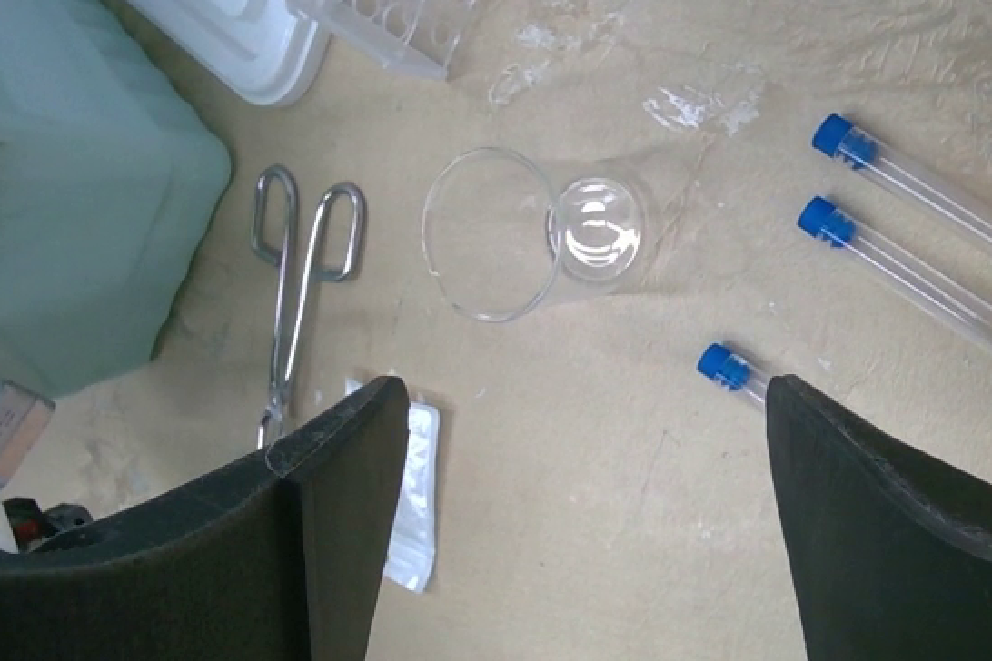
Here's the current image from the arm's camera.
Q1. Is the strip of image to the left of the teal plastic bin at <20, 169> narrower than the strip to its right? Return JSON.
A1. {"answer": "yes"}

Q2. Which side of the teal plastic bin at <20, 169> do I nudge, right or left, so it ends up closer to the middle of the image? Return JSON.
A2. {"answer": "left"}

